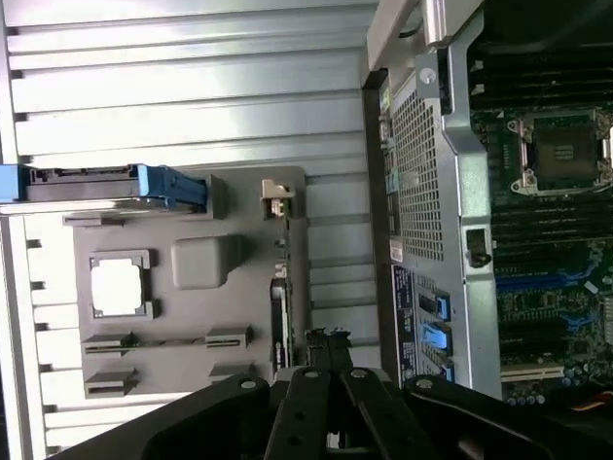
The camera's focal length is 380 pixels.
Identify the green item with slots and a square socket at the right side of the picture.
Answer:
It is a computer motherboard inside an open metal case.
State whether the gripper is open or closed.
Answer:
Closed.
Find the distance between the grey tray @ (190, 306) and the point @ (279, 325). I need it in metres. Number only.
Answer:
0.117
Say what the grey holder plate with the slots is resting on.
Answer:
The grey holder plate is resting on a ribbed, shiny metal surface.
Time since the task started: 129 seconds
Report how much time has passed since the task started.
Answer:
129 seconds
